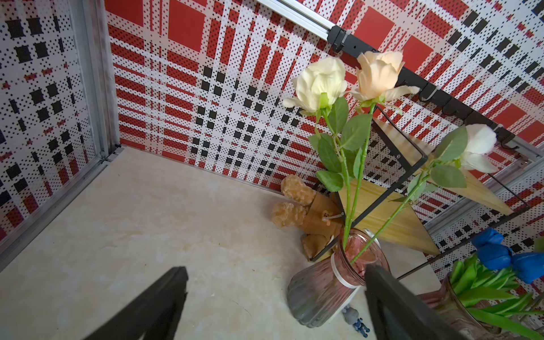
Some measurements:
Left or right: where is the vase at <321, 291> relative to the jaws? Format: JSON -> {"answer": "right"}
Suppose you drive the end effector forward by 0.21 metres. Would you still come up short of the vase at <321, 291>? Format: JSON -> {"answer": false}
